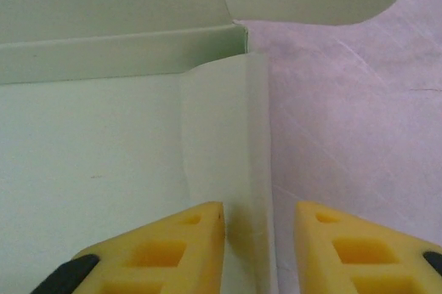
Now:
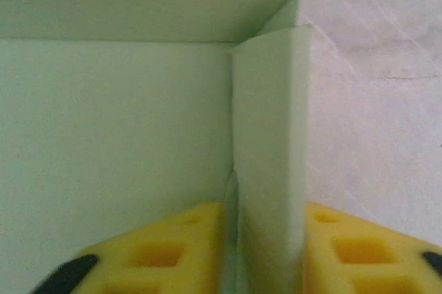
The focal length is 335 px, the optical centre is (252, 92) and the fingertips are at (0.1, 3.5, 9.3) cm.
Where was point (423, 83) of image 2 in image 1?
out of view
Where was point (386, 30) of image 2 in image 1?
[420, 44]
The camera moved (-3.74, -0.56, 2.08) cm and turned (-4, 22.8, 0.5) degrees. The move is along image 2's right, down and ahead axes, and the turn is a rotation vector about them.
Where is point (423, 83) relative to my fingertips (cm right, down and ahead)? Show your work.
Match in image 1: out of view, so can't triangulate
Depth by eye: about 12.3 cm
Right of the camera = (x - centre x) * depth / focal length = (423 - 252) * 12.3 / 335 = 6.3 cm
Down from the camera = (y - centre y) * depth / focal length = (83 - 92) * 12.3 / 335 = -0.3 cm
Offset = (right, down, depth) - fingertips = (6.3, -0.3, 12.3) - (0.1, 3.5, 9.3) = (6.2, -3.8, 3.0) cm
Would closing now pinch that exact spot? no
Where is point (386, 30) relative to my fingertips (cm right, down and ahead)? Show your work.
Match in image 1: (420, 44)
Lens distortion: small
With the camera's turn undone = (420, 44) rotated by (4, -22.8, -0.5) degrees = (275, 25)
Disparity in x = 275 - 386 = -111 px
Pixels from centre = 275 - 252 = 23 px
Depth = (focal length * move right - pixels from centre * move ahead) / disparity = (335 * (-3.74) - 23 * 2.08) / (-111) = (-1252.9 - 47.84) / (-111) = -1300.74 / (-111) = 11.7 cm
Right of the camera = (x - centre x) * depth / focal length = (386 - 252) * 11.7 / 335 = 4.7 cm
Down from the camera = (y - centre y) * depth / focal length = (30 - 92) * 11.7 / 335 = -2.2 cm
Offset = (right, down, depth) - fingertips = (4.7, -2.2, 11.7) - (0.1, 3.5, 9.3) = (4.6, -5.7, 2.4) cm
Would closing now pinch that exact spot? no
